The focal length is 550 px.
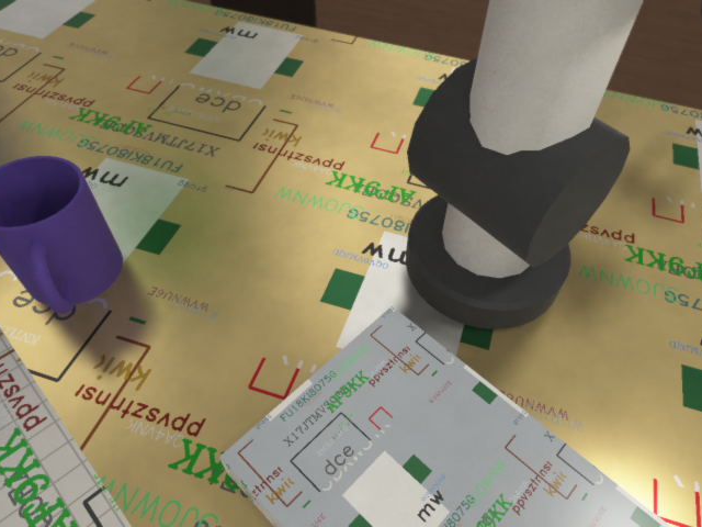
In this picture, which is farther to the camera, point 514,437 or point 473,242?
point 473,242

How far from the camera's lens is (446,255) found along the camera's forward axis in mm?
455

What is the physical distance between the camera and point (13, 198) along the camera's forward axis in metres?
0.452

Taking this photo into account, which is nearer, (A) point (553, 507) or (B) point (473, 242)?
(A) point (553, 507)

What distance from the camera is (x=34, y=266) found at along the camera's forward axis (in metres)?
0.392

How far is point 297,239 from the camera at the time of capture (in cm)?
51.1

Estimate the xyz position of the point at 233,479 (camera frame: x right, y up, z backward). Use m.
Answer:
(-0.078, -0.144, -0.374)

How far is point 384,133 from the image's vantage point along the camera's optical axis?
0.609 m

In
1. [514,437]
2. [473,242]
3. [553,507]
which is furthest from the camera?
[473,242]

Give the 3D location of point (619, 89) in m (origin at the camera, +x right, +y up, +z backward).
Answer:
(1.101, 0.712, -2.206)

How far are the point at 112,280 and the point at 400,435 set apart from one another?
0.277 meters

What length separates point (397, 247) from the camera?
1.659 ft

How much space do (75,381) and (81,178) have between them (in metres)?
0.151

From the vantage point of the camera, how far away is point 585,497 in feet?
1.109

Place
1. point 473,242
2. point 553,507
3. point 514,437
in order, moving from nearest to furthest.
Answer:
point 553,507 → point 514,437 → point 473,242

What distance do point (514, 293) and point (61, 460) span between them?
345 millimetres

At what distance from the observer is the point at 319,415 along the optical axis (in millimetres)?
373

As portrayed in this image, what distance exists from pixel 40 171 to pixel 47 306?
108mm

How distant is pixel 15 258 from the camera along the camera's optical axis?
1.372ft

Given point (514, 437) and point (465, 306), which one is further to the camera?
point (465, 306)

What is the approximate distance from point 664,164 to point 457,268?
1.012ft

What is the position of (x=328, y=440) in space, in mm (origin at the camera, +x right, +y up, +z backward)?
(-14, -115, -362)

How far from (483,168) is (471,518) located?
219 millimetres
